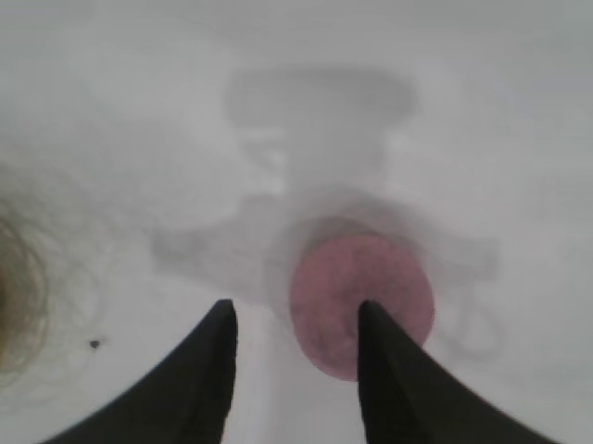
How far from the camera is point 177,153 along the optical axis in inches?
9.59

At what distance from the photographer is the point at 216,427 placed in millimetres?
98

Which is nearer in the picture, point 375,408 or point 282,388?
point 375,408

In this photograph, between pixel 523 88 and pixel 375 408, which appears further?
pixel 523 88

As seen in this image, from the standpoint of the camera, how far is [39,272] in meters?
0.25

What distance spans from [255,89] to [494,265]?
5.90 inches

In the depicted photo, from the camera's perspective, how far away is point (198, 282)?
25.1 centimetres

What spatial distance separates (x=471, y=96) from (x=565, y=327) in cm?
12.7

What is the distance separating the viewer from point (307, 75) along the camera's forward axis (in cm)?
23.6

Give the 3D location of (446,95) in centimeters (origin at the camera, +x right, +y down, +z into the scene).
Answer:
(7.2, -5.7, 23.3)

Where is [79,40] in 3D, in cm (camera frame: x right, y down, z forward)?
(-11.0, -8.6, 24.0)

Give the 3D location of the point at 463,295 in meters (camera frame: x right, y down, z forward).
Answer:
(0.084, 0.043, 0.244)

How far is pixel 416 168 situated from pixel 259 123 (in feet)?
0.27

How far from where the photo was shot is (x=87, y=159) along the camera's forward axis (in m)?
0.25

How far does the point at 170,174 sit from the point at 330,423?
0.516ft

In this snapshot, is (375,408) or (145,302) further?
(145,302)

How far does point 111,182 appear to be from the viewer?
0.25 meters

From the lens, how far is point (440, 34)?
230mm

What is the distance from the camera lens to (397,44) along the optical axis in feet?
0.76

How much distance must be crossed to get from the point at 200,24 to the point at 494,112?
0.493 ft

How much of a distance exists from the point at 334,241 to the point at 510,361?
0.11 metres
